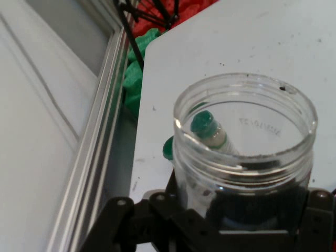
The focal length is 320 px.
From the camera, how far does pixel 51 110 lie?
0.761 meters

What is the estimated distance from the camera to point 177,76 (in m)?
0.685

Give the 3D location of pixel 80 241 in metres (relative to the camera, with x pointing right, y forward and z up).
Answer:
(-0.154, 0.566, -0.203)

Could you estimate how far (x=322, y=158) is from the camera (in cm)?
38.1

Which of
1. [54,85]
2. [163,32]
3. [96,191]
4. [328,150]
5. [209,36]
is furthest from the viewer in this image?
[163,32]

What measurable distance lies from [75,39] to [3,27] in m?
0.260

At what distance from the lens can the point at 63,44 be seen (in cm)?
91.3

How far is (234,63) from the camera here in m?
0.602

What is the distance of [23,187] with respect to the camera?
611 mm

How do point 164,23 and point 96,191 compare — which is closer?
point 96,191

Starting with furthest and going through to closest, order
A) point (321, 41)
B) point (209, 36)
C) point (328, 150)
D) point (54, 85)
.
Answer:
point (54, 85) > point (209, 36) > point (321, 41) > point (328, 150)

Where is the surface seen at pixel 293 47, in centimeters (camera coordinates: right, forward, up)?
(21.1, 53.6, 13.2)

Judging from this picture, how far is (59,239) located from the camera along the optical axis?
563mm

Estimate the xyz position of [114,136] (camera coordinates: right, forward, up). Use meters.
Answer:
(-0.135, 0.806, -0.025)

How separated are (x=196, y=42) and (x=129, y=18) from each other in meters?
0.571

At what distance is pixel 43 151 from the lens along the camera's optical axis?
69.0 centimetres

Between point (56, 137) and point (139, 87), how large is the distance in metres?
0.288

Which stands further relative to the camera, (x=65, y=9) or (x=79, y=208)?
(x=65, y=9)

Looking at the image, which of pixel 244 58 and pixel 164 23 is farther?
pixel 164 23

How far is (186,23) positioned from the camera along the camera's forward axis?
0.833 metres

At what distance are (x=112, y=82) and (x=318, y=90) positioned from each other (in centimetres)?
59.5

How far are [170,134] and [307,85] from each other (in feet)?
0.772

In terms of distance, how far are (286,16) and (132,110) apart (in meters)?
0.519
